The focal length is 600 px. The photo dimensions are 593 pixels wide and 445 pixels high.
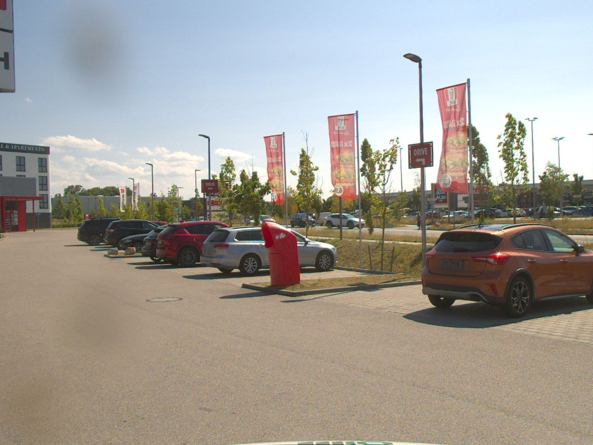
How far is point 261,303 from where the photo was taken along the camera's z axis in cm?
1210

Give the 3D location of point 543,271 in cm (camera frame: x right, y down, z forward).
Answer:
(424, 80, 1014)

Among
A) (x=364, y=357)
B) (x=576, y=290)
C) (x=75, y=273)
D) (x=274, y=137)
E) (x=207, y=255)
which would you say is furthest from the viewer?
(x=274, y=137)

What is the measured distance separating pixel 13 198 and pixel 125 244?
51.8 m

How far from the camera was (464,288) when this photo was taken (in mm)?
9850

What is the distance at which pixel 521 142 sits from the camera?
18.8m

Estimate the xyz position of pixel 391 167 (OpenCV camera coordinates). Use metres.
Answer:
(4.02, -2.23, 25.21)

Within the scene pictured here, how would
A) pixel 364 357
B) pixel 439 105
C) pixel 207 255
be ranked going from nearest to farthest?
pixel 364 357, pixel 207 255, pixel 439 105

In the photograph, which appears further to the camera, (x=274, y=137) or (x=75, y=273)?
(x=274, y=137)

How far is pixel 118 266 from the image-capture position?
23.6 meters

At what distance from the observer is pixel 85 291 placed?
14.7 meters

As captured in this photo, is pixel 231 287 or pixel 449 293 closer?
pixel 449 293

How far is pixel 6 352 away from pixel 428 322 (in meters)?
5.99

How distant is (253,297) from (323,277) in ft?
15.9

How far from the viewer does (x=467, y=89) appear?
22337 mm

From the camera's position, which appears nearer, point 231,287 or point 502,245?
point 502,245

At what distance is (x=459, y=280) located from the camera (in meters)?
9.95

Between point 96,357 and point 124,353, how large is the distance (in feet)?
1.07

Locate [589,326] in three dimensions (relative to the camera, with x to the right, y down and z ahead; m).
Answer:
(4.36, 1.48, 8.80)

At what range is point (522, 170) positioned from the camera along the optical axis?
18427 millimetres

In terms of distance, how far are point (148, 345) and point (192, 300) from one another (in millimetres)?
4668

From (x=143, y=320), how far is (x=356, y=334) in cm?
375

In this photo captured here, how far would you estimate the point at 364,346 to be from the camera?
7653 mm
